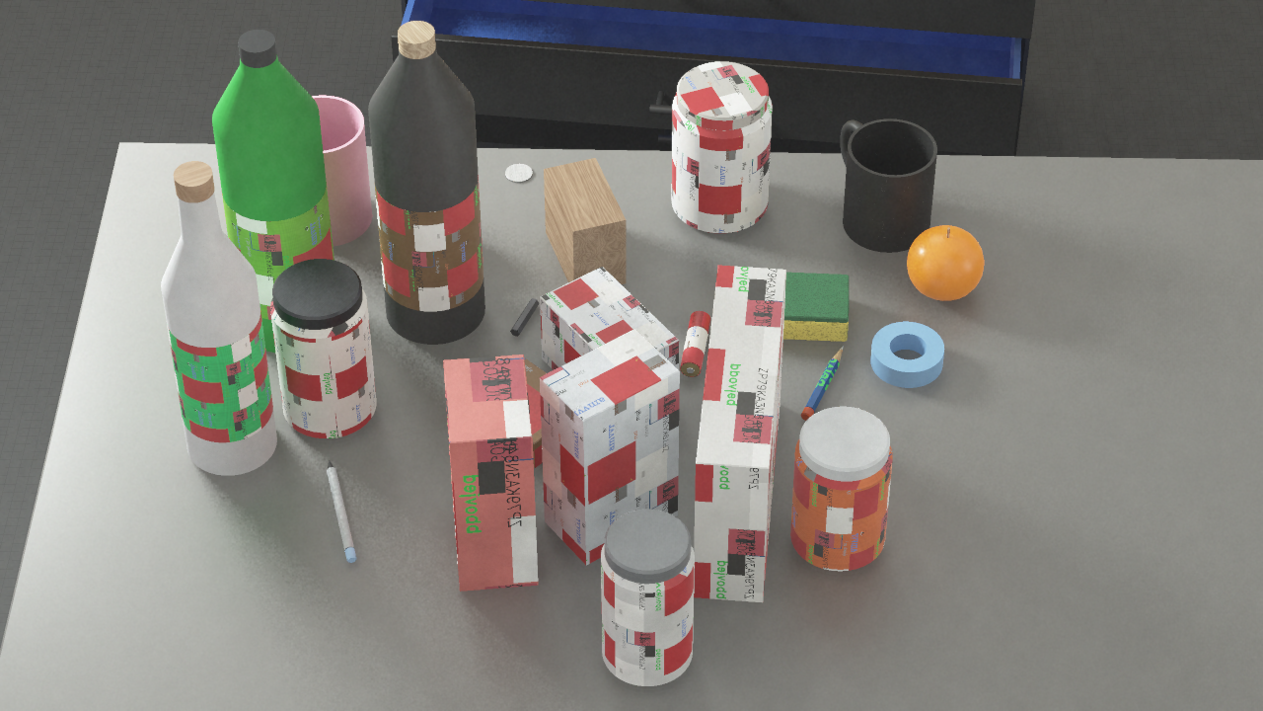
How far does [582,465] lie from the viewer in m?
2.237

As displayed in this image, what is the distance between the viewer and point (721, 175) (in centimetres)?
254.5

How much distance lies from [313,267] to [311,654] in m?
0.326

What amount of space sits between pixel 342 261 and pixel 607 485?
1.423 ft

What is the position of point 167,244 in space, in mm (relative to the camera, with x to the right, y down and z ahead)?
(-421, -101, 2594)

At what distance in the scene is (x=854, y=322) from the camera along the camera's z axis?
2.519 meters

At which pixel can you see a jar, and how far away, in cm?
(647, 597), 214.8 cm

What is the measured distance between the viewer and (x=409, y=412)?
244.2 centimetres

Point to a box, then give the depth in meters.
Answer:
[738, 434], 2.204 meters

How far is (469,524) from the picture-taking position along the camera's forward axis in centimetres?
224.4

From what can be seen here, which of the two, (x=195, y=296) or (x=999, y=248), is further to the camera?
(x=999, y=248)

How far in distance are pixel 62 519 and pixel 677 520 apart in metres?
0.537

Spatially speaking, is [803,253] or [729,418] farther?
[803,253]

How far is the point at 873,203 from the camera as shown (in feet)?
8.357

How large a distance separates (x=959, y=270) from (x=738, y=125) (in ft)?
0.758

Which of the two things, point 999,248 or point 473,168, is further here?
point 999,248

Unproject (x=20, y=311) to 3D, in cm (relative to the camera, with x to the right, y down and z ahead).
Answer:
(-73.8, -5.3, 345.2)

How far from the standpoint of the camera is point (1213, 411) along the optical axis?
2441mm

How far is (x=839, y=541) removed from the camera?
228.1 cm
